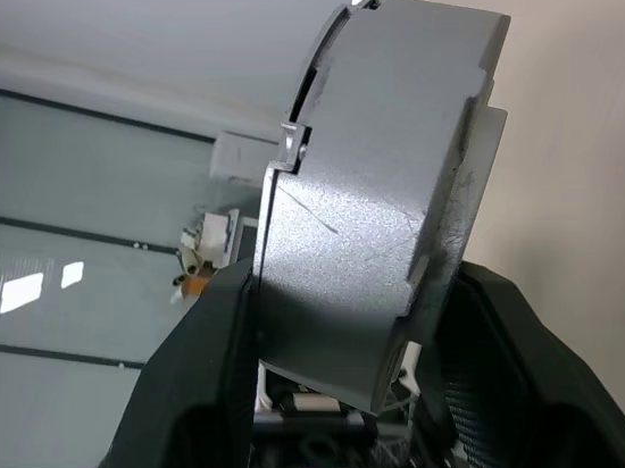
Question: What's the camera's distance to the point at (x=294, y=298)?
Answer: Maybe 3.1 in.

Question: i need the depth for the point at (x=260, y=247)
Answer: 3.1 in, roughly.

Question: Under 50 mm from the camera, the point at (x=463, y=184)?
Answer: no

